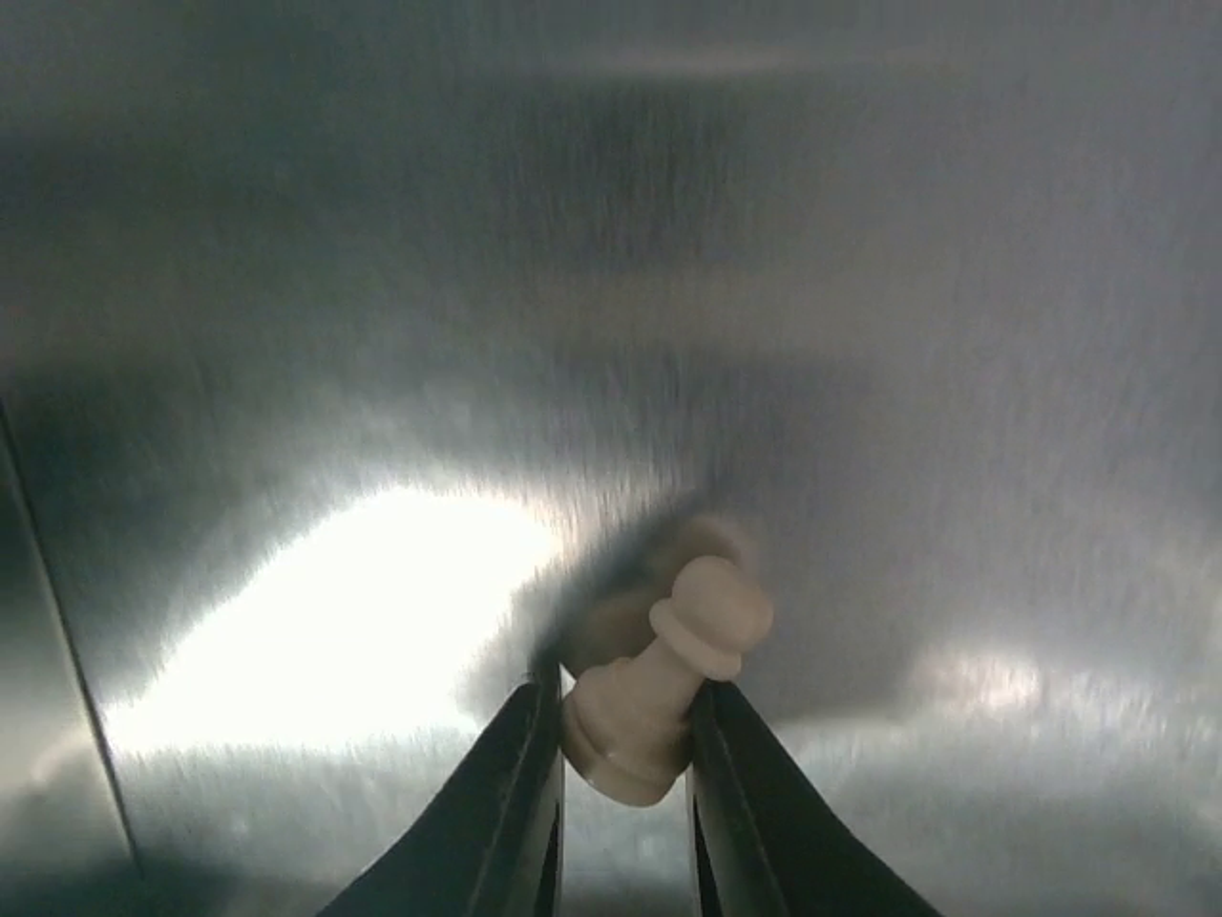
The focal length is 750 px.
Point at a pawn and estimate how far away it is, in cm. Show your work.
Pixel: (625, 740)
Edges: (586, 780), (750, 579)
Span in the image = √((750 - 586)² + (780 - 579)²) = 259 px
True span ≈ 3.0 cm
Distance = focal length · true span / span in the image = 750 · 3.0 / 259 = 8.7 cm
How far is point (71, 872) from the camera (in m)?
0.113
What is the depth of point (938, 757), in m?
0.100
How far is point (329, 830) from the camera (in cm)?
10.8
